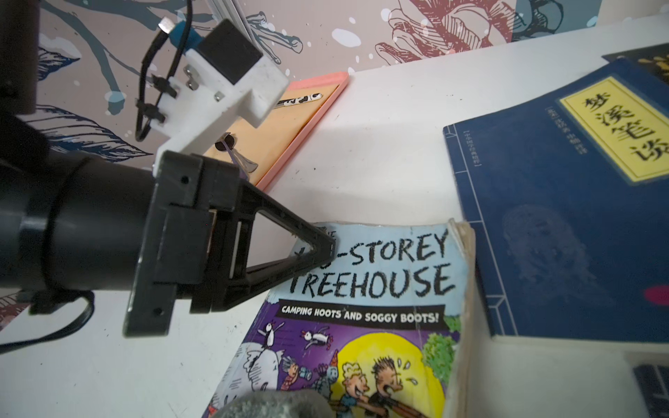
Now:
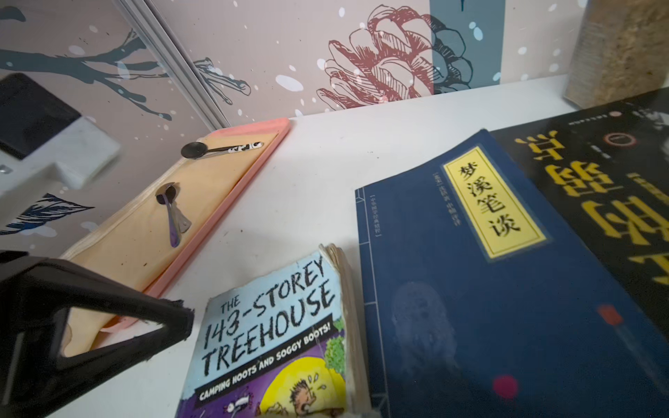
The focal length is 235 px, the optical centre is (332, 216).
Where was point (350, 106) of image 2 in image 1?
[411, 61]
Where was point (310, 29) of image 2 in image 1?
out of view
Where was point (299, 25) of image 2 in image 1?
out of view
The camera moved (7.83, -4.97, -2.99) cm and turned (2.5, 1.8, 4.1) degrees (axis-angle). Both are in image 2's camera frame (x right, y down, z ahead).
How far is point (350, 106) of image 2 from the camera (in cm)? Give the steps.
Same point in image 1: (411, 61)
Lens distortion: small, but non-square pixels can throw off triangulation
Estimated depth ≈ 46.3 cm
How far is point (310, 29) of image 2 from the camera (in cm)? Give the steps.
Same point in image 1: out of view, so can't triangulate
Estimated depth ≈ 39.8 cm
